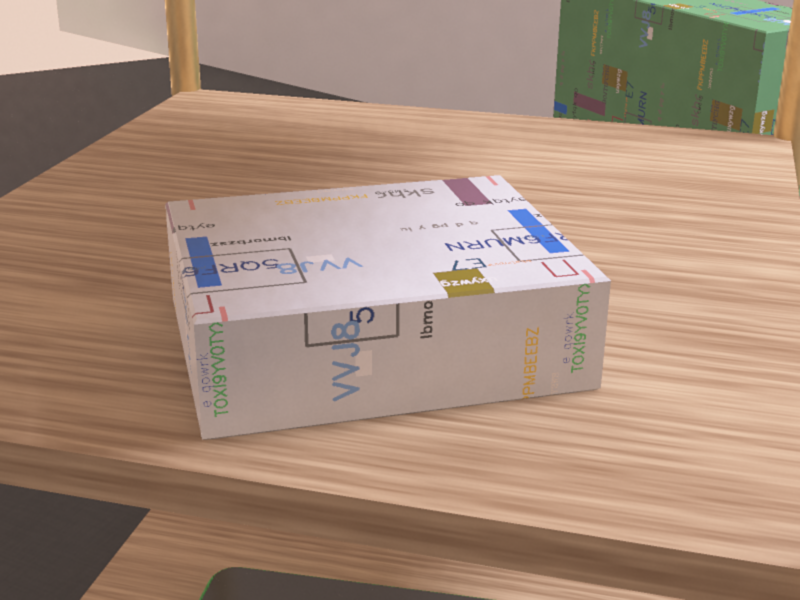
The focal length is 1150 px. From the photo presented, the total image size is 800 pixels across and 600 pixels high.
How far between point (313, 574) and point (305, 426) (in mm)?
257

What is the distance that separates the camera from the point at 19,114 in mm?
4272

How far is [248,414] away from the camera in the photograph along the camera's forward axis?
0.253 metres

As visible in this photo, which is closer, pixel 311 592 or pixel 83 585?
pixel 311 592

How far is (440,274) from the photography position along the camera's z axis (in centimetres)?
26.3

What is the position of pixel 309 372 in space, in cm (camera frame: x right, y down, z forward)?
(-2.0, 1.6, 25.2)

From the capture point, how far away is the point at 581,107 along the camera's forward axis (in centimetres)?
69.8

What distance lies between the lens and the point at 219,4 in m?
4.816

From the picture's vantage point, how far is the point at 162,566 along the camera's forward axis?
502mm

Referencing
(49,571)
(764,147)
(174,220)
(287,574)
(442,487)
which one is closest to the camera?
(442,487)

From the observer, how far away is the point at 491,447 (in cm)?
25.2

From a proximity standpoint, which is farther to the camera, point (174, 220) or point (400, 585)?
point (400, 585)

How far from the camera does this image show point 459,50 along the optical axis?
13.460ft

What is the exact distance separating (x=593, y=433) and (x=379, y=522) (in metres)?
0.055

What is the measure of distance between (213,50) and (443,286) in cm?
486.2

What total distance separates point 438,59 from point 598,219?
3.890m

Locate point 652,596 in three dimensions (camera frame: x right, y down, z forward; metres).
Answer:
(0.106, 0.125, 0.487)
